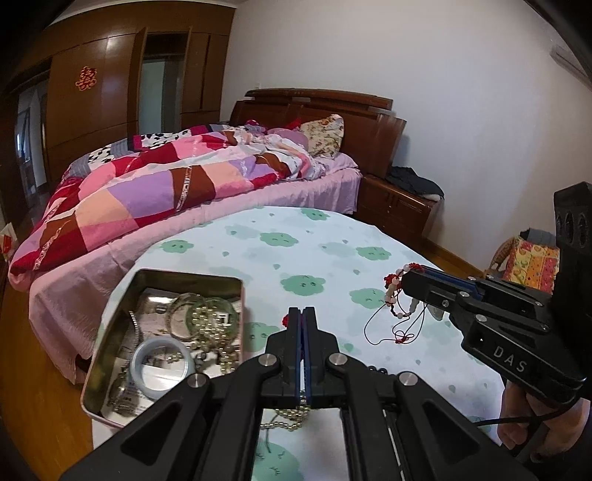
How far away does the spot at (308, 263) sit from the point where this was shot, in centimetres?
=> It's 38.0 cm away.
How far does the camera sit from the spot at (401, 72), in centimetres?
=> About 119.6 cm from the camera.
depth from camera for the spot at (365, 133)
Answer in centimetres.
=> Roughly 143.7 cm from the viewpoint.
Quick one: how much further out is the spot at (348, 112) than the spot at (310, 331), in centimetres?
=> It's 139.5 cm deeper.
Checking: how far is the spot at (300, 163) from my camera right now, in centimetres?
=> Looks like 117.5 cm.
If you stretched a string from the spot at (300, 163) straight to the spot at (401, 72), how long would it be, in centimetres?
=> Looks like 119.9 cm.
